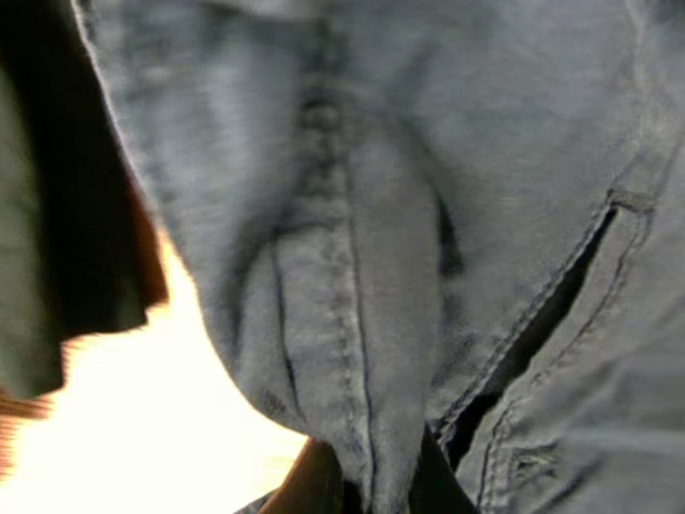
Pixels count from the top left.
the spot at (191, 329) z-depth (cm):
17.9
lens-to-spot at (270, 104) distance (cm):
14.8
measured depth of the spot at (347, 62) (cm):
15.1
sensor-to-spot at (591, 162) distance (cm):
16.0
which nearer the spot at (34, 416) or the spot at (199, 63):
spot at (199, 63)
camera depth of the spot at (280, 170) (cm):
14.9
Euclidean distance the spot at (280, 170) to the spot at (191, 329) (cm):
7.3
